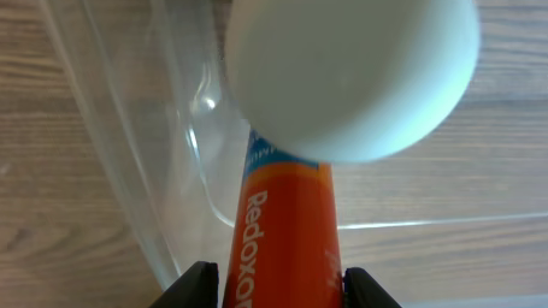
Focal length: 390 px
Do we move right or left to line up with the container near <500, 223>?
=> Right, I think.
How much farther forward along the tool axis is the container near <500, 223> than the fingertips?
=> Close to 0.125 m.
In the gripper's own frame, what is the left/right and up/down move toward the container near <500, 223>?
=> The gripper should go 0.138 m right and 0.078 m down.
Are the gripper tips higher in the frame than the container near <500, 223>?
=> No.
